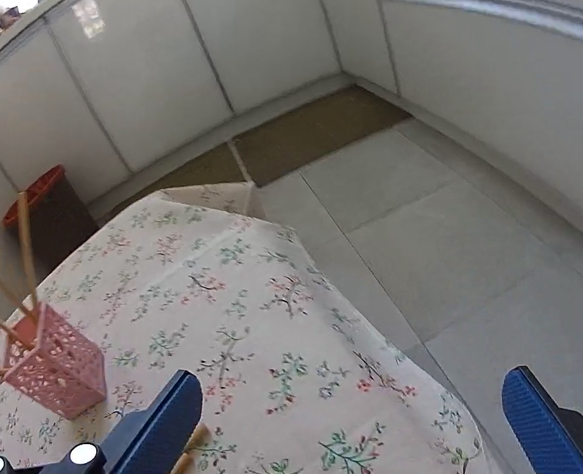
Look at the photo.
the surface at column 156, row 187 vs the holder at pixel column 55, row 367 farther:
The surface at column 156, row 187
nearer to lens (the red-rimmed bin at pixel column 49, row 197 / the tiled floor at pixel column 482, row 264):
The tiled floor
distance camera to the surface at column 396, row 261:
66.5 cm
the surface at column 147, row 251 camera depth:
48.9 cm
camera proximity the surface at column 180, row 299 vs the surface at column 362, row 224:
The surface at column 180, row 299
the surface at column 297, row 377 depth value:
27.9 cm
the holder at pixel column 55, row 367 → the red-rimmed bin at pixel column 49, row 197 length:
79.4 cm
